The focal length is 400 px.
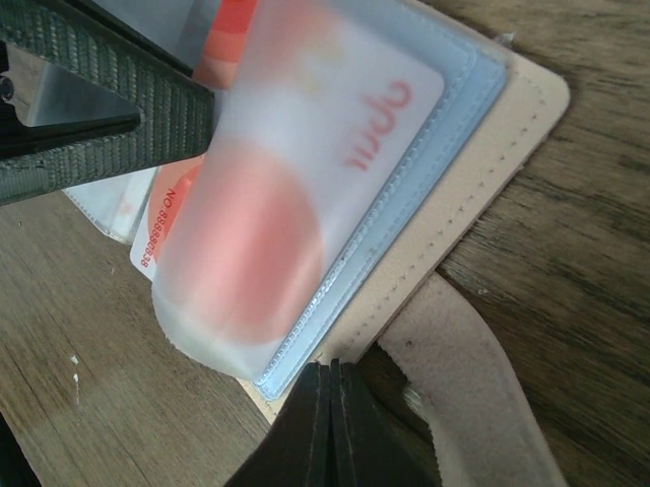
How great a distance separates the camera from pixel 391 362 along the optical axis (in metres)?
0.091

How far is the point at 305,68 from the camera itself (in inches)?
3.32

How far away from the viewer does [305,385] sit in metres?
0.079

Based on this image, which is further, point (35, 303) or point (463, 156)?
point (35, 303)

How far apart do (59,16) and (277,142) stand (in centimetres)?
4.7

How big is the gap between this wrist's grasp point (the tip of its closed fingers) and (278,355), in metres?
0.015

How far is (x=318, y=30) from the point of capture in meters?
0.082

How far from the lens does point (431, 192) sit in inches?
3.12

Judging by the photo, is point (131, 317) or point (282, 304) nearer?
point (282, 304)

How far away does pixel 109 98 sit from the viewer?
0.414 feet

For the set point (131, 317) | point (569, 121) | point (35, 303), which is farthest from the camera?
point (35, 303)

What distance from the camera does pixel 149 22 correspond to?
0.121m

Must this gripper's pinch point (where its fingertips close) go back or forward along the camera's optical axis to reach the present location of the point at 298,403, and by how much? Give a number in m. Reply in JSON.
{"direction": "back", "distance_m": 0.024}

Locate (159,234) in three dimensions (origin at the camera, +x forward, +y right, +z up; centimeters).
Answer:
(11.4, -4.7, 0.2)

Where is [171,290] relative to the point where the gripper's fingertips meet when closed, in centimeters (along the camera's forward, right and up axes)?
(1.3, -4.3, 2.1)

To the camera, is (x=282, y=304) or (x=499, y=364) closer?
(x=499, y=364)

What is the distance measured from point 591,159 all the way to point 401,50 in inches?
1.56

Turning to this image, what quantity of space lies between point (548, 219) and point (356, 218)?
37 mm

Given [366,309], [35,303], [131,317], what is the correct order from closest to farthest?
1. [366,309]
2. [131,317]
3. [35,303]

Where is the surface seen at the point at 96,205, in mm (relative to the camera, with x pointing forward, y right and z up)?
(138, -79, 13)

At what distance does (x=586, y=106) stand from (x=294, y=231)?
0.061 m

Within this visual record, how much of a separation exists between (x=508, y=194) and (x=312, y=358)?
0.058m

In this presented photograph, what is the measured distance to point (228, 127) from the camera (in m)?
0.094

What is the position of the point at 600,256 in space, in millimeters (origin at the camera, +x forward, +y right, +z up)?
(67, 48, -2)

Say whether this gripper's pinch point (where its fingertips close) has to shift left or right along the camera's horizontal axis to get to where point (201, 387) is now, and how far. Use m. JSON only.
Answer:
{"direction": "left", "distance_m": 0.041}

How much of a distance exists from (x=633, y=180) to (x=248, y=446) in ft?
0.382

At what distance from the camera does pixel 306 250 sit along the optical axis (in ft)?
0.299
